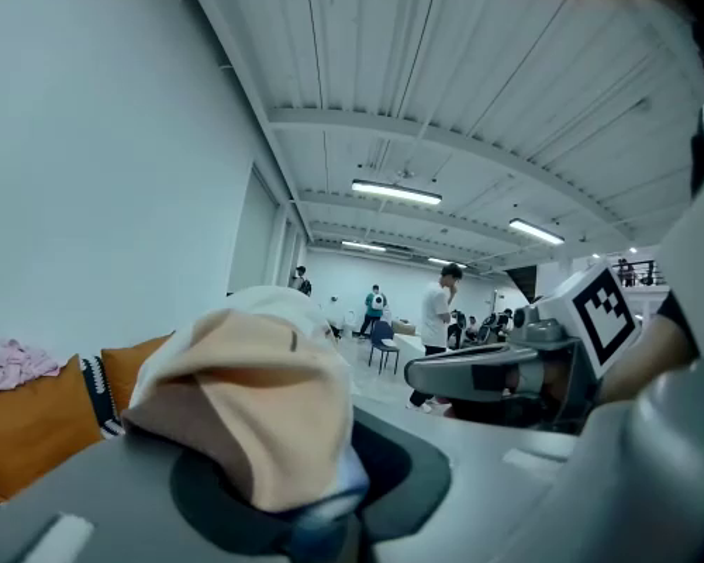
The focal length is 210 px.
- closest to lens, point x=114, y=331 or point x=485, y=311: point x=114, y=331
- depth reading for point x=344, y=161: 2.55 m
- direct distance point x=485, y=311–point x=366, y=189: 3.97 m
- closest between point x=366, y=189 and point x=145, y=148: point x=145, y=148
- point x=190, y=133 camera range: 0.97 m
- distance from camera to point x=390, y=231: 4.52 m
